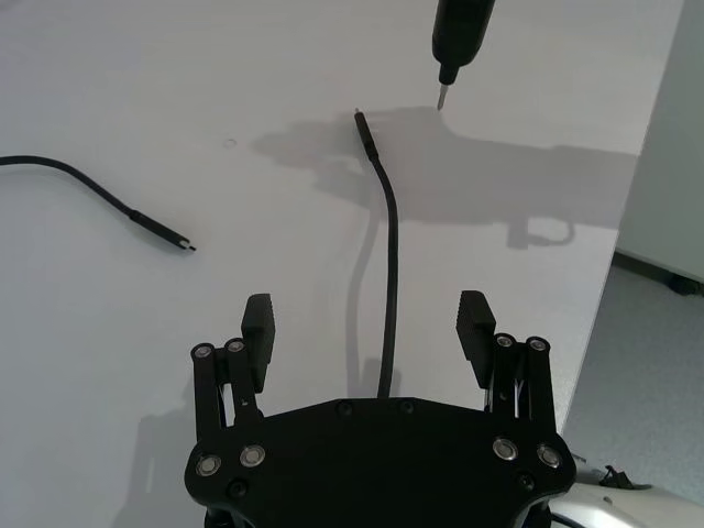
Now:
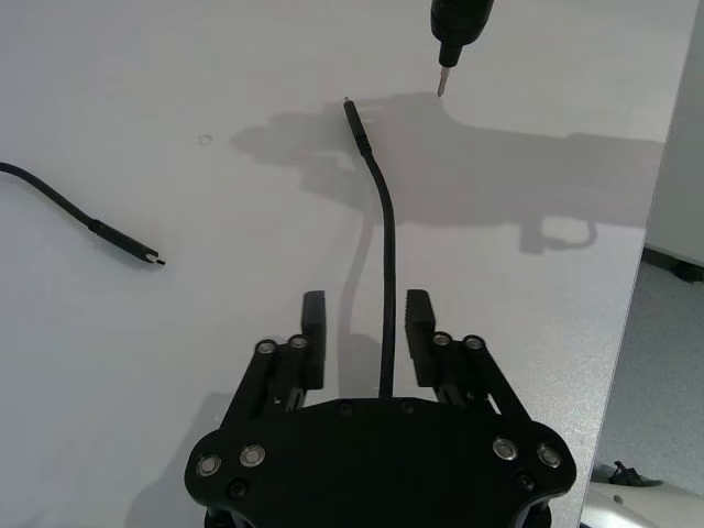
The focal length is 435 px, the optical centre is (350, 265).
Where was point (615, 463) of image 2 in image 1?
[606, 467]
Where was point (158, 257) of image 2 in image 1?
[190, 244]
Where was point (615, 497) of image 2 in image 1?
[605, 498]
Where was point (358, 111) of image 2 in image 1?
[367, 121]
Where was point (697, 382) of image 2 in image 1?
[689, 392]
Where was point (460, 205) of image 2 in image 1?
[455, 205]
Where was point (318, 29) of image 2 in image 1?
[331, 47]
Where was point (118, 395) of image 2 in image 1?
[156, 359]
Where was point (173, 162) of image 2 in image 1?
[202, 162]
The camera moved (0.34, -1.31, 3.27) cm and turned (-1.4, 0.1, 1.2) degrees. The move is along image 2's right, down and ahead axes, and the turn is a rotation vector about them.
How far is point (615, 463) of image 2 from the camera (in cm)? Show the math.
In image 1: (606, 467)
Lens distortion: small
Corrected for the turn = (606, 467) rotated by (1.4, -0.1, -1.2) degrees = (606, 449)
Parallax in y = 449 - 463 = -14 px
Pixels from centre = 449 - 265 = 184 px
Depth = (focal length * move down - pixels from centre * move ahead) / parallax = (435 * (-1.31) - 184 * 3.27) / (-14) = (-569.85 - 601.68) / (-14) = -1171.53 / (-14) = 83.7 cm
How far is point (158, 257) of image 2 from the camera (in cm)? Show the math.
In image 1: (190, 244)
Lens distortion: small
Corrected for the turn = (190, 244) rotated by (1.4, -0.1, -1.2) degrees = (188, 237)
Parallax in x = 188 - 158 = 30 px
Pixels from centre = 188 - 350 = -162 px
Depth = (focal length * move right - pixels from centre * move ahead) / parallax = (435 * 0.34 - (-162) * 3.27) / 30 = (147.9 - (-529.74)) / 30 = 677.64 / 30 = 22.6 cm
